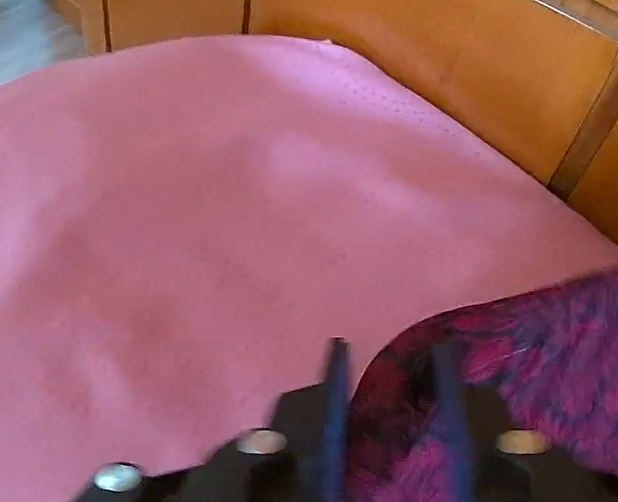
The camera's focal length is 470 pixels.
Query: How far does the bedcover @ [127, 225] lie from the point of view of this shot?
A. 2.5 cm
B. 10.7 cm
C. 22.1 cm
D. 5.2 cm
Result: C.
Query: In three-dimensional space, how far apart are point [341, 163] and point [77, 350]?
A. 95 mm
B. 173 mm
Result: B.
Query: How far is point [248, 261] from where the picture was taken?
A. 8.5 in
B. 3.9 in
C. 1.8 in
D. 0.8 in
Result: A.
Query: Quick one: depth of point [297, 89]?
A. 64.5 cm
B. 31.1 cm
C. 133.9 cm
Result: B.
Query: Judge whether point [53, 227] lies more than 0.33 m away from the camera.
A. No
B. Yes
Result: A.
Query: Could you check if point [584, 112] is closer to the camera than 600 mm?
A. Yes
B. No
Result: A.
